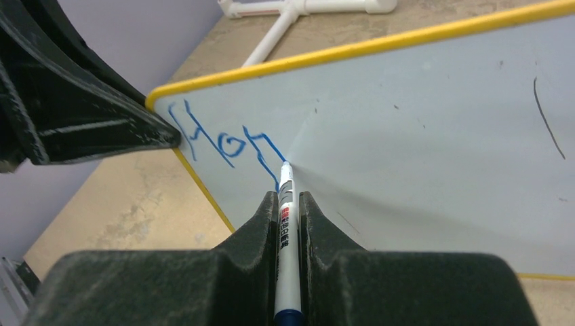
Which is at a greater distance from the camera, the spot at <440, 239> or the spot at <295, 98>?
spot at <440, 239>
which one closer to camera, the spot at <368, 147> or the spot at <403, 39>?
spot at <403, 39>
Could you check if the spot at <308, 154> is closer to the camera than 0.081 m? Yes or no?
No
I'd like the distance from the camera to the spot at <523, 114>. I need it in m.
0.144
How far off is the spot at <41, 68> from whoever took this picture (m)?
0.159
